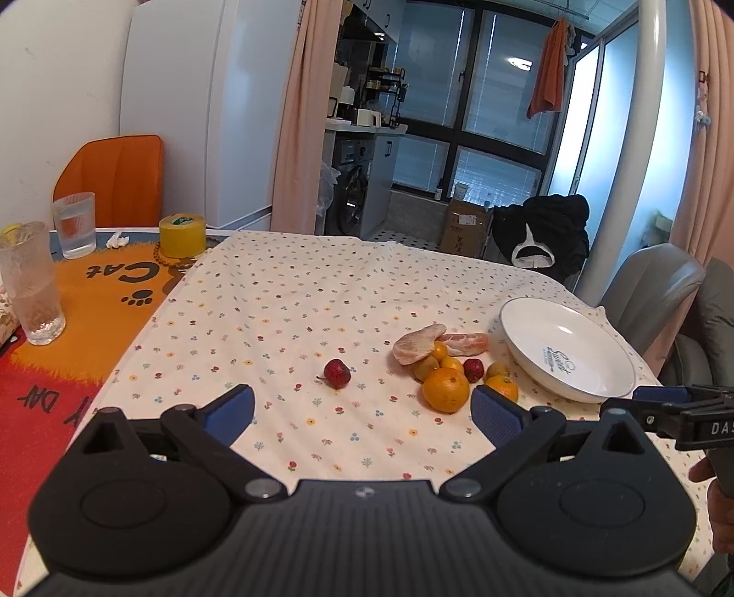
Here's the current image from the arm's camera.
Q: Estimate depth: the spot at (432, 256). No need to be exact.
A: Roughly 63 centimetres.
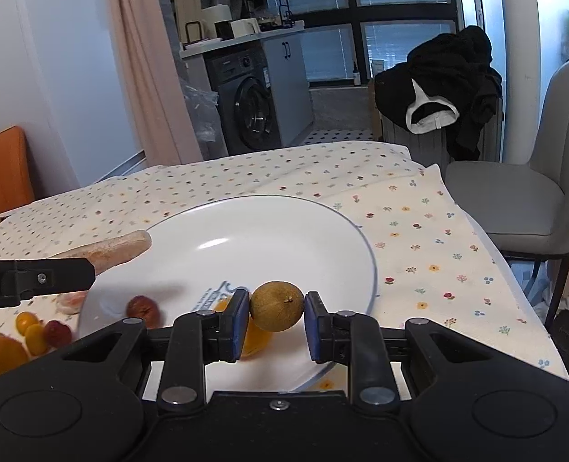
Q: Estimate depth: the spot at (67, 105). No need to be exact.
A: Roughly 86 centimetres.
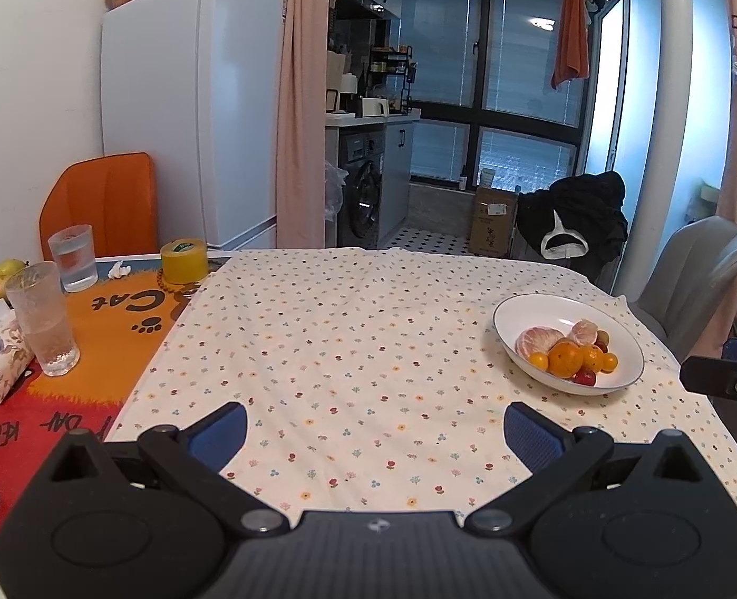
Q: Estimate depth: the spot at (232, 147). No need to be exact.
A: Roughly 105 centimetres.
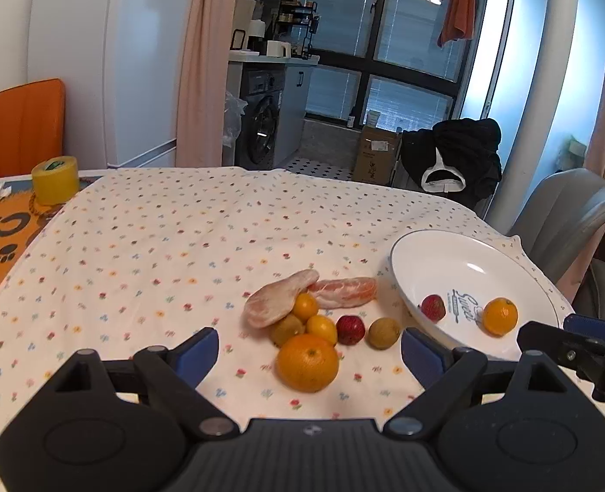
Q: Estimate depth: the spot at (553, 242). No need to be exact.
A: Roughly 89 centimetres.
